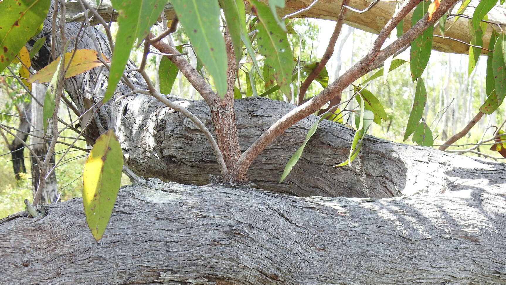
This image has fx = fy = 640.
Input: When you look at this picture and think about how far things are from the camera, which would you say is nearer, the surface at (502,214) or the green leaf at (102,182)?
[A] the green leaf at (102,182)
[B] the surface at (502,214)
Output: [A] the green leaf at (102,182)
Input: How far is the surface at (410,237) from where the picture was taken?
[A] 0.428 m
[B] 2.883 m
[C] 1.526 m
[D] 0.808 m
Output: [D] 0.808 m
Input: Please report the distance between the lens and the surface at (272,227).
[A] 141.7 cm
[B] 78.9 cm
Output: [B] 78.9 cm
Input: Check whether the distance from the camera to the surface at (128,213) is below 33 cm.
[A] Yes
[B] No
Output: [B] No
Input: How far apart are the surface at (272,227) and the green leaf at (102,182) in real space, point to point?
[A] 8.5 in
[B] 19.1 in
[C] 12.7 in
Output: [A] 8.5 in
